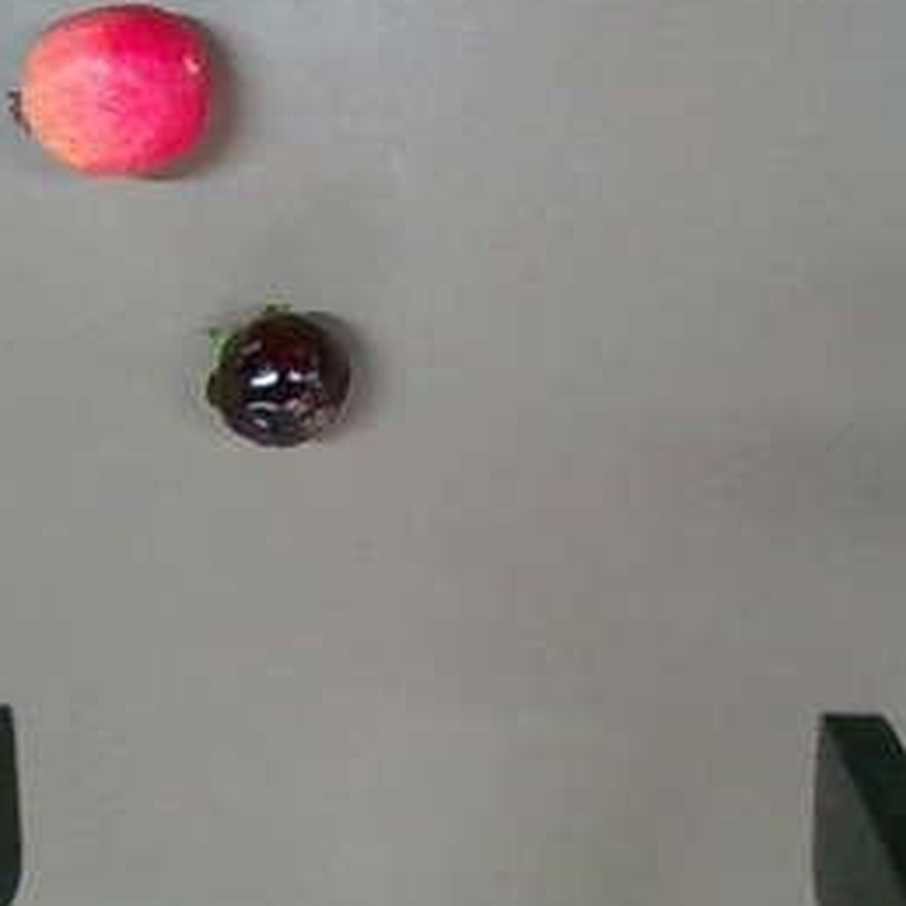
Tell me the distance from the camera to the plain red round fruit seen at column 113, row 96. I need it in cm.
56.2

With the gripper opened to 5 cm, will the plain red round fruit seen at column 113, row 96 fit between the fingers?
no

